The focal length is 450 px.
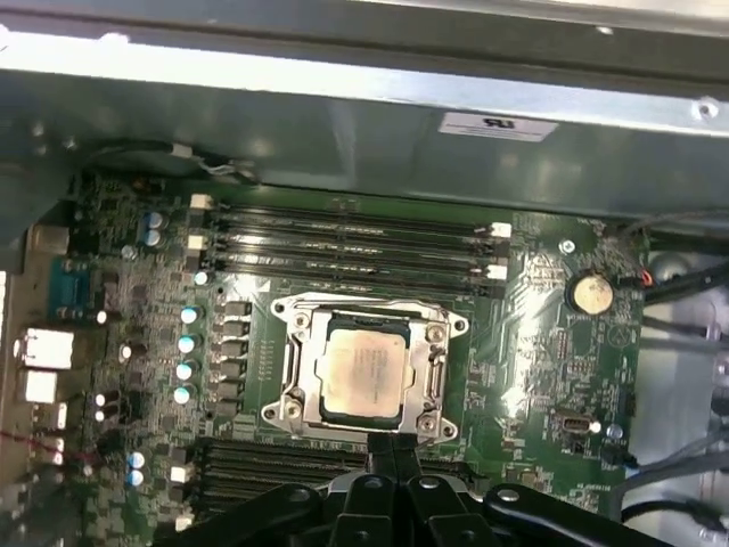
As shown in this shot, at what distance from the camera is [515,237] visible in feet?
0.773

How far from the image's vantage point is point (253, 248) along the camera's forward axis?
0.770ft

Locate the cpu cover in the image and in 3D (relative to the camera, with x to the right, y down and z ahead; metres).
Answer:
(365, 307), at (0.002, 0.015, 0.234)

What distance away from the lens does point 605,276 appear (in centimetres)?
23.2

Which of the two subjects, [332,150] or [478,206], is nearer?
[332,150]

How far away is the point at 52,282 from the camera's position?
0.225 meters

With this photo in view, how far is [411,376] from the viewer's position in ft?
0.755

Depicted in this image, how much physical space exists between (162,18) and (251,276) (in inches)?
6.25

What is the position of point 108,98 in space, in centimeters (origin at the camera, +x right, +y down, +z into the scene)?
(-7.8, -5.6, 13.9)

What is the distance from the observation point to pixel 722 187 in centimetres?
16.3

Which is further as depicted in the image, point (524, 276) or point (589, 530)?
point (524, 276)

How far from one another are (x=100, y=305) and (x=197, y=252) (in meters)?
0.066

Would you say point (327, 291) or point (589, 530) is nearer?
point (589, 530)

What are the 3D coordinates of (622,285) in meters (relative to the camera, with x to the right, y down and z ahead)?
(0.137, 0.004, 0.235)

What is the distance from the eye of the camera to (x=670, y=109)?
0.087 metres

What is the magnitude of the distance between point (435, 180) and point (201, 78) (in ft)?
0.412

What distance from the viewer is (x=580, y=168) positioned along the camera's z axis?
15.7 centimetres

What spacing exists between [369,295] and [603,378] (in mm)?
131
